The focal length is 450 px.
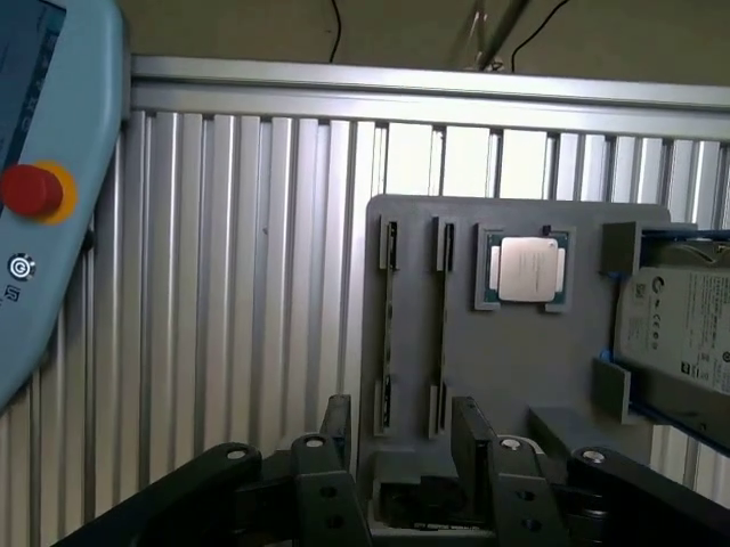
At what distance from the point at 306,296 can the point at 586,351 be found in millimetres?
199

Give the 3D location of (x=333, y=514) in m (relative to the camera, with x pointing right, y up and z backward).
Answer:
(-0.005, -0.040, -0.076)

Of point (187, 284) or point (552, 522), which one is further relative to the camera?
point (187, 284)

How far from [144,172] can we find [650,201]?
1.161 feet

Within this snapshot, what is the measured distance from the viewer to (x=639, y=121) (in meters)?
0.308

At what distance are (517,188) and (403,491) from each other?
212 millimetres

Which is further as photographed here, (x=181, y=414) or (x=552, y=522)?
(x=181, y=414)

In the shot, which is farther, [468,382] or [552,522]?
[468,382]

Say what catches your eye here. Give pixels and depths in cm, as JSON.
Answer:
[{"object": "slatted counter", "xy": [251, 285], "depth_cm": 31.5}, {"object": "ram", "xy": [440, 332], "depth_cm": 30.7}, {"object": "processor", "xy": [526, 270], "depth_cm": 29.2}, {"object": "grey holder", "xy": [514, 376], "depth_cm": 31.1}]

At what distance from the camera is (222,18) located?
1.132m

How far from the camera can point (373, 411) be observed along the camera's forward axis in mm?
315

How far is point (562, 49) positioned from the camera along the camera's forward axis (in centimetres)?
111.0

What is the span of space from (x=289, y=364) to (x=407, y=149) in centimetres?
17.1

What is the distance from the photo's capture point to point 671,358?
24.8 cm

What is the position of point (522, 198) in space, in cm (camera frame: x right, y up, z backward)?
(10.8, 5.4, -30.4)

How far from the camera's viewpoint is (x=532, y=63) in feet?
3.639

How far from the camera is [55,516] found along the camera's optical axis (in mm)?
324

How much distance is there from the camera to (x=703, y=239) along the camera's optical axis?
0.765 feet
